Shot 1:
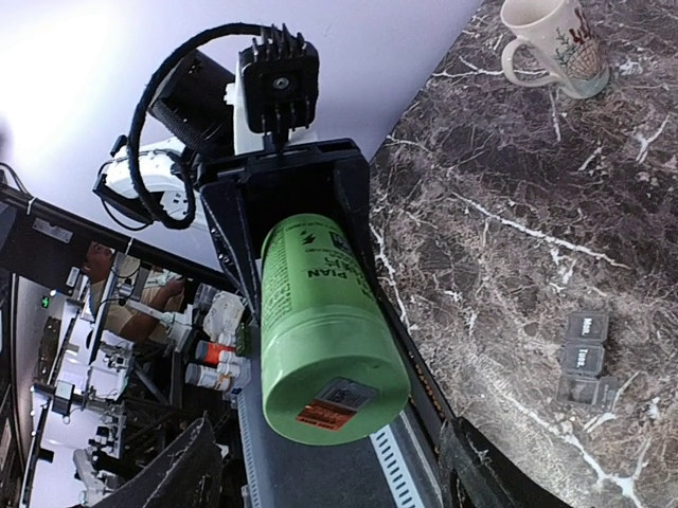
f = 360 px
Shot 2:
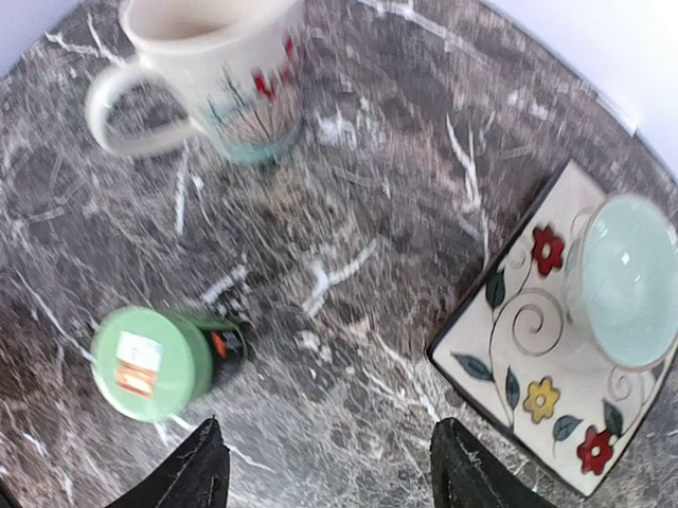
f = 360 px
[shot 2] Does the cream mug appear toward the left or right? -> left
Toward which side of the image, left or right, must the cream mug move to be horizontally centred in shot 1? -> left
